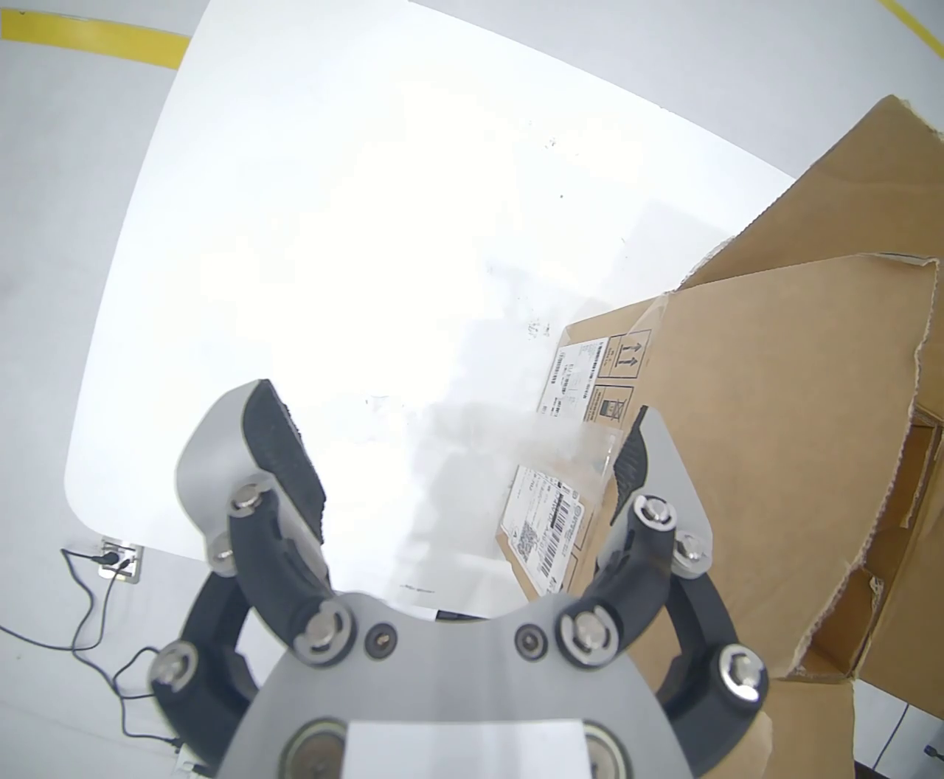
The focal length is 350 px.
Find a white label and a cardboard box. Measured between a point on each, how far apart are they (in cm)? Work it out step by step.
White label: at (542, 515), depth ≈ 28.0 cm
Cardboard box: at (791, 366), depth ≈ 12.5 cm
Gap in the image plane ≈ 12.3 cm
Depth gap = 28.0 - 12.5 = 15.5 cm
Distance = √(gap in the image plane² + depth gap²) = √(12.3² + 15.5²) = 19.8 cm
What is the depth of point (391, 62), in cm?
32.5
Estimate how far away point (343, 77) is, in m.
0.320
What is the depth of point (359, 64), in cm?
32.1
